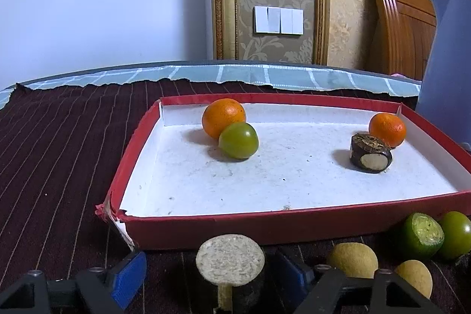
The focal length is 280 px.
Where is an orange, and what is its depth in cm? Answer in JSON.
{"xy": [222, 112], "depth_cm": 25.2}
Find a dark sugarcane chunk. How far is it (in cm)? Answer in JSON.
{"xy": [371, 155], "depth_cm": 21.6}
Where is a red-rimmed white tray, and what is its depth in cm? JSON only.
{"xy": [176, 192], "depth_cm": 21.4}
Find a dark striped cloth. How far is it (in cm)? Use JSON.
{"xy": [9, 207], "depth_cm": 20.6}
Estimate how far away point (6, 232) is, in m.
0.181
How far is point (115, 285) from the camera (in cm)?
9.9
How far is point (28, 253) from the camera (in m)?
0.166
